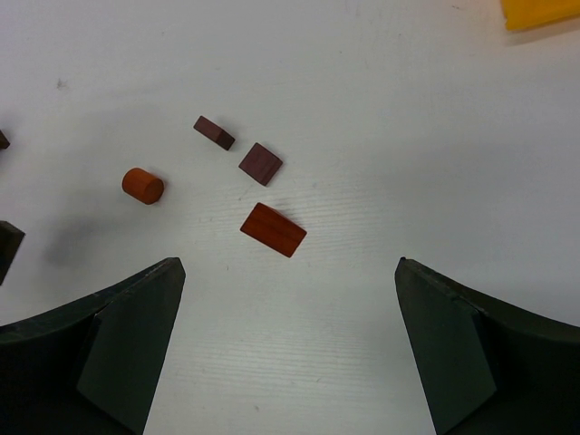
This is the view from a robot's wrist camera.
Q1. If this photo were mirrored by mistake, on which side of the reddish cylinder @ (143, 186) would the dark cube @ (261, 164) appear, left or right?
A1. Left.

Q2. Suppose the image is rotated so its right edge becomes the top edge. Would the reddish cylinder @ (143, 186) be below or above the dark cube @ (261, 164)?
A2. Below.

